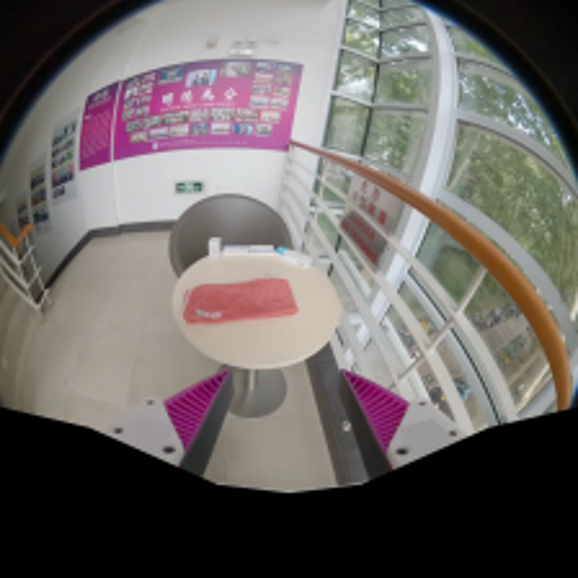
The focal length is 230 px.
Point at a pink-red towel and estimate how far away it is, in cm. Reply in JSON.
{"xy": [261, 298], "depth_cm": 73.9}
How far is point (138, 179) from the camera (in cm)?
203.7
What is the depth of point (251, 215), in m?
1.51
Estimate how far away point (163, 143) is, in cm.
185.3
